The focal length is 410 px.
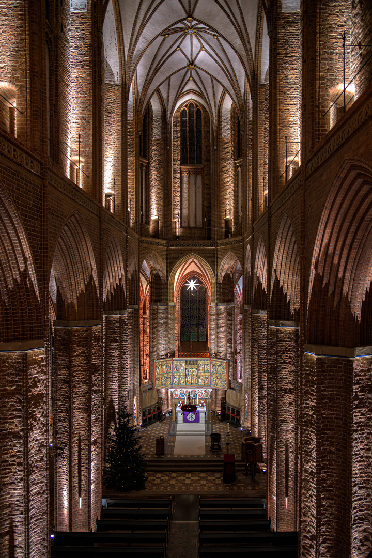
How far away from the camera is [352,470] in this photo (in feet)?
22.6

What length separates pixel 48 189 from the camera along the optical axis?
25.4 ft

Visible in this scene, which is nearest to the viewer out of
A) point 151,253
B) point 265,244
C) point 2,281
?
point 2,281

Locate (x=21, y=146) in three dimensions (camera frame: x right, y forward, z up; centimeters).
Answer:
(-267, 659, 215)

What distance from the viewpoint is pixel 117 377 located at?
15102mm

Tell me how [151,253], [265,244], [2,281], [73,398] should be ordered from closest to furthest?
[2,281]
[73,398]
[265,244]
[151,253]

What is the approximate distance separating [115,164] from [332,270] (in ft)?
35.9

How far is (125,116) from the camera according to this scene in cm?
1612

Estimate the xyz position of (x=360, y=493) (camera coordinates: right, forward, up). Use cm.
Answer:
(295, 688, -363)

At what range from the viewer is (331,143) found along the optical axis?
21.3 feet

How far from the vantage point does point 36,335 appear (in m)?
7.35

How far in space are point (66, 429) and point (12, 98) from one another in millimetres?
7804

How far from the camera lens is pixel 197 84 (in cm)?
2194

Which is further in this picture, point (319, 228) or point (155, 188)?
point (155, 188)

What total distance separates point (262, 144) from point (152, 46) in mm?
7310

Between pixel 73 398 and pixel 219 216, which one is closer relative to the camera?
pixel 73 398

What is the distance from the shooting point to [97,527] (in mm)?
10641

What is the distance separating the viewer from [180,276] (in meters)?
23.5

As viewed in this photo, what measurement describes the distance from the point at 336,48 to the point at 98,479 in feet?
39.7

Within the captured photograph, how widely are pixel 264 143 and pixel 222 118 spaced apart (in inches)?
338

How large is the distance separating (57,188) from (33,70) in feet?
7.11

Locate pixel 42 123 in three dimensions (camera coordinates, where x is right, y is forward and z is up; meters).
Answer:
(-2.66, 7.52, 2.87)

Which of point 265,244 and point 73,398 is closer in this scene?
point 73,398
